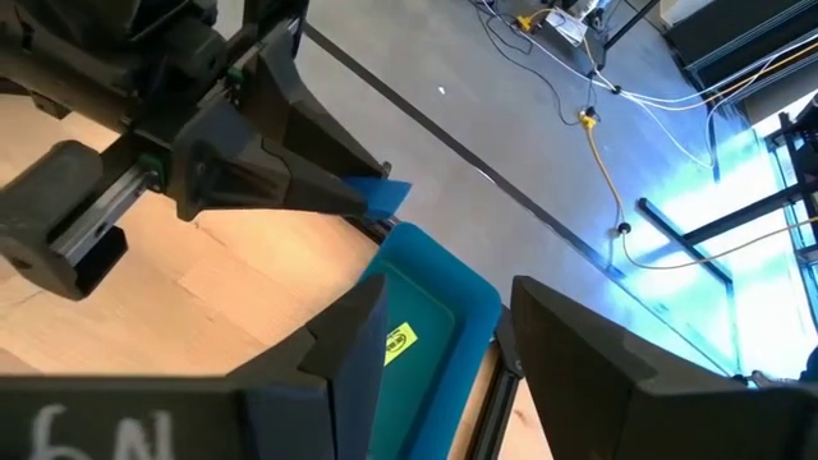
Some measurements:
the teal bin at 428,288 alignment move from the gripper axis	right by 1.1 cm / down by 15.4 cm
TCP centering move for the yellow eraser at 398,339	left by 2.0 cm / down by 17.9 cm
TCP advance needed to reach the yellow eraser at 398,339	23.4 cm
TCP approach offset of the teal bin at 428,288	28.6 cm
